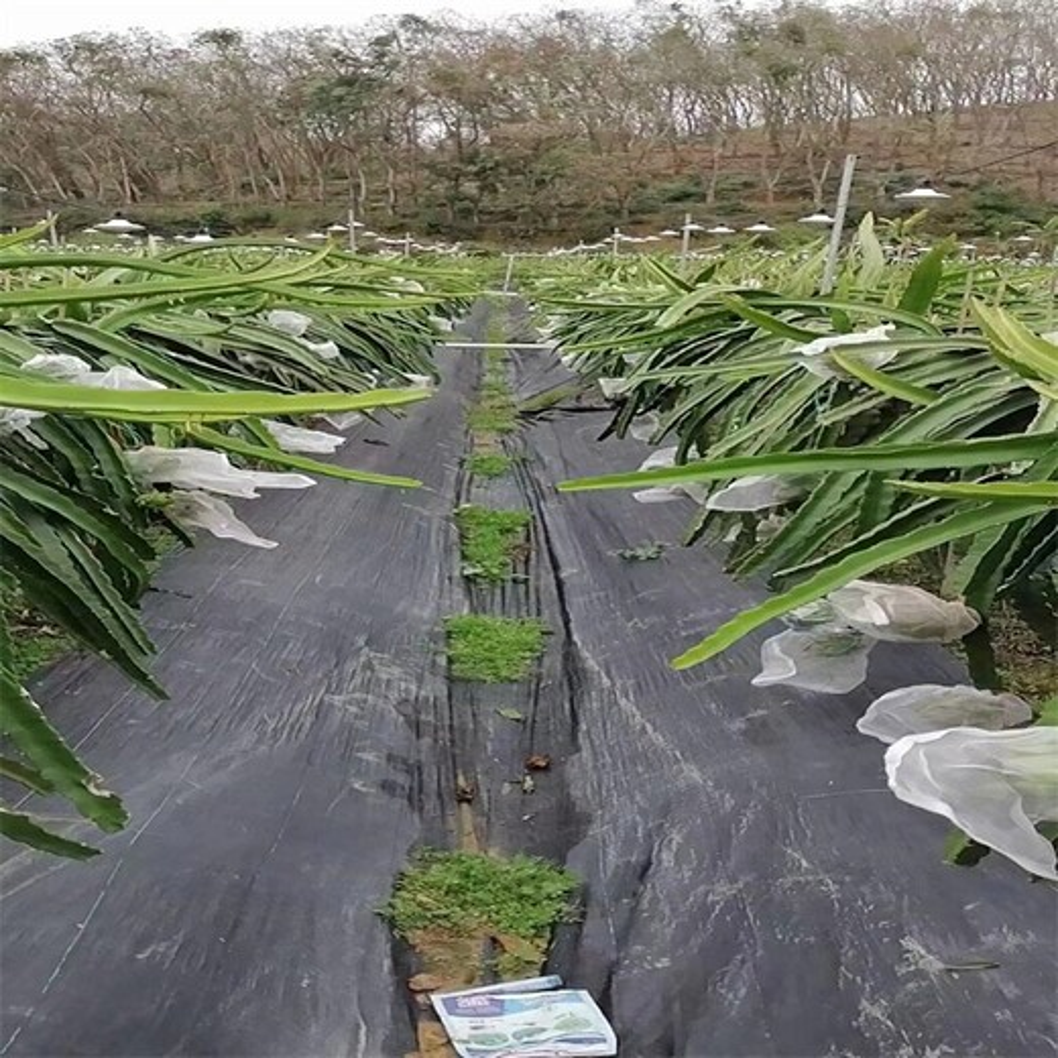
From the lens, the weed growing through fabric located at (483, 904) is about 3.41 metres away.
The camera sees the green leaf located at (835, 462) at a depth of 2.11 metres.
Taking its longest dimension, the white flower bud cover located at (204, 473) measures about 0.28 metres.
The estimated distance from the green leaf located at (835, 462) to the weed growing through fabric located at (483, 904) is 1.56 metres.
